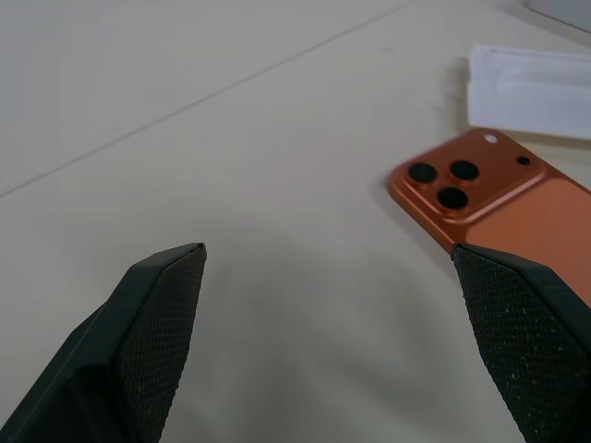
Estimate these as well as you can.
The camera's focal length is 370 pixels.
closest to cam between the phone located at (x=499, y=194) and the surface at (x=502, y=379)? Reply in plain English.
Looking at the phone located at (x=499, y=194) and the surface at (x=502, y=379), what sits nearer the lens is the surface at (x=502, y=379).
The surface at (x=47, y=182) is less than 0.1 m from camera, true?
no
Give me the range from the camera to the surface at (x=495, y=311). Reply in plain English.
The distance between the lens and the surface at (x=495, y=311) is 0.080 m.
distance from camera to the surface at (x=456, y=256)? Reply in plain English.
From the viewpoint of this photo, the surface at (x=456, y=256) is 0.100 m away.
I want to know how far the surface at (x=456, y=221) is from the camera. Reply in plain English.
Along the camera's viewing axis, the surface at (x=456, y=221) is 0.161 m out.
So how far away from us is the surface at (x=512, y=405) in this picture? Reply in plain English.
Looking through the camera, the surface at (x=512, y=405) is about 0.073 m away.
